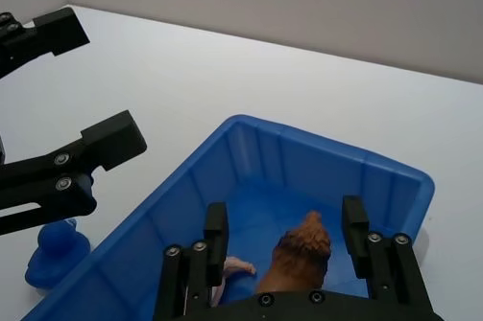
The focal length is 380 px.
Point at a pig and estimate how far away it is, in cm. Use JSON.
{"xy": [236, 267], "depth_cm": 28.6}
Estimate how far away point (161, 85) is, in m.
0.517
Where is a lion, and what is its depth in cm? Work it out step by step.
Location: (300, 255)
Edge pixels: (274, 246), (326, 269)
Size in pixels = √((326 - 274)² + (269 - 246)²) = 57 px
Actual size ≈ 3.0 cm
Distance from the camera = focal length · actual size / size in pixels = 380 · 3.0 / 57 = 20.0 cm
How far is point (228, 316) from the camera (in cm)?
10.7
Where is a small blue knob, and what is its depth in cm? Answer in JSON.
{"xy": [60, 249], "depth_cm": 29.6}
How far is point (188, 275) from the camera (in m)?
0.143
